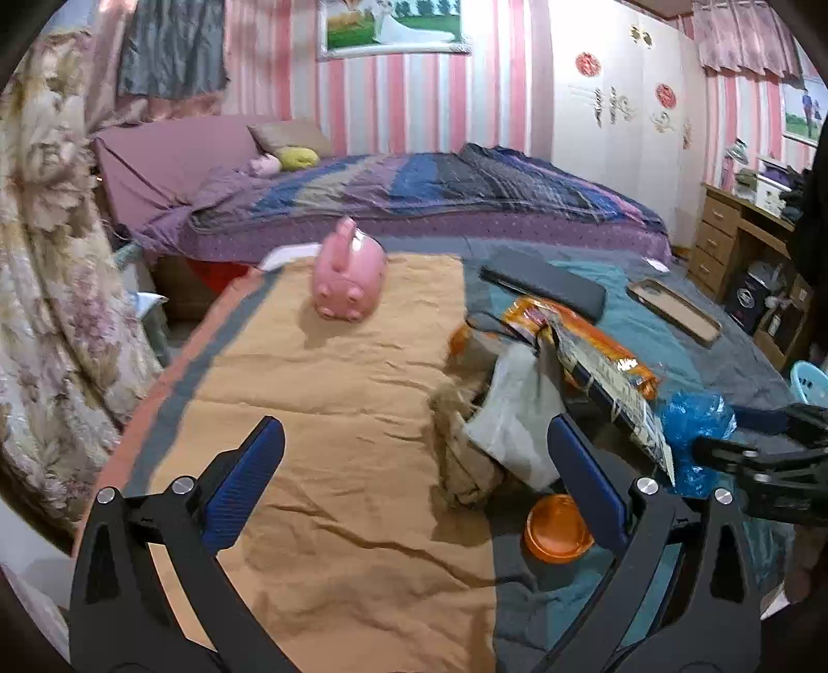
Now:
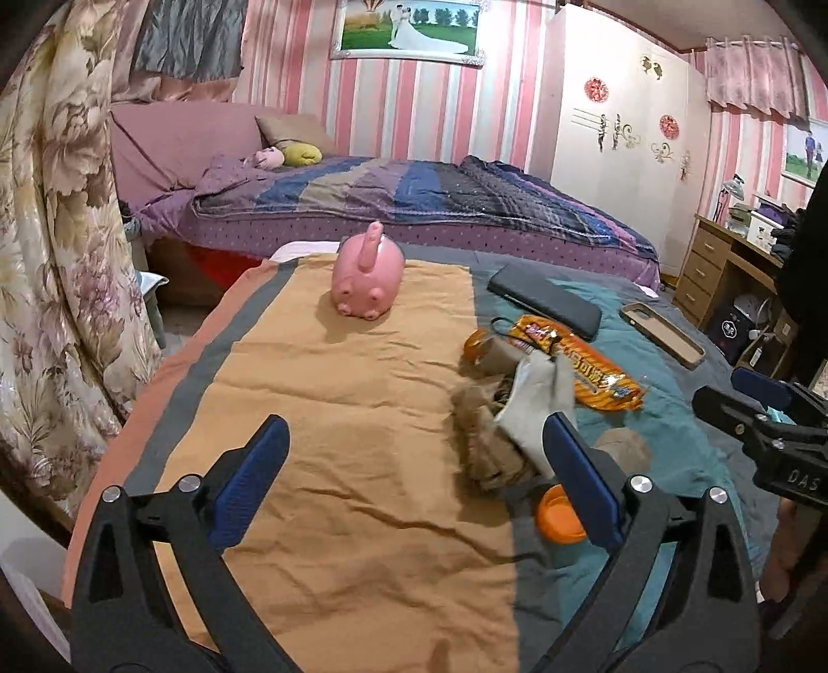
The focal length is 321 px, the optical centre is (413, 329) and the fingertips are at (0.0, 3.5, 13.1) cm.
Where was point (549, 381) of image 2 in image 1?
[532, 378]
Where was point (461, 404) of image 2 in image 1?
[439, 408]
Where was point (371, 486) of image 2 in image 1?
[340, 503]
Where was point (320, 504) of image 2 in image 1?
[286, 521]
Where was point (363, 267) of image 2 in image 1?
[337, 268]
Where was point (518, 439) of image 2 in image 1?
[493, 448]
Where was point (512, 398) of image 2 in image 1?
[489, 401]
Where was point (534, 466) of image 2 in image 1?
[516, 477]
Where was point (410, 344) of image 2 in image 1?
[392, 344]
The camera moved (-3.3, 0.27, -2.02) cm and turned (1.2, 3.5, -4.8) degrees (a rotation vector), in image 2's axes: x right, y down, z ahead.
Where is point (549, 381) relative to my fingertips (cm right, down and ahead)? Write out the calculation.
In image 1: (532, 378)
Lens distortion: too large to triangulate
Estimated depth ~ 19.0 cm
Right of the camera ~ 8.6 cm
Down from the camera ~ 3.3 cm
Offset = (right, down, depth) - fingertips = (8.6, 3.3, 19.0) - (0.0, 3.5, 13.1) = (8.6, -0.2, 5.9) cm
Between the fingers? no
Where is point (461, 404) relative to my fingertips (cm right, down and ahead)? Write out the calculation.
In image 1: (439, 408)
Lens distortion: small
With the camera's turn undone = (439, 408) rotated by (-1.2, -3.5, 4.8) degrees = (412, 416)
Disparity in x = 412 - 461 = -49 px
Pixels from centre = 412 - 413 = -1 px
Depth = (focal length * move right - pixels from centre * move ahead) / disparity = (321 * (-3.3) - (-1) * (-2.02)) / (-49) = (-1059.3 - 2.02) / (-49) = -1061.32 / (-49) = 21.7 cm
Right of the camera ~ 3.3 cm
Down from the camera ~ 5.2 cm
Offset = (right, down, depth) - fingertips = (3.3, 5.2, 21.7) - (0.0, 3.5, 13.1) = (3.3, 1.7, 8.6) cm
Between the fingers? no
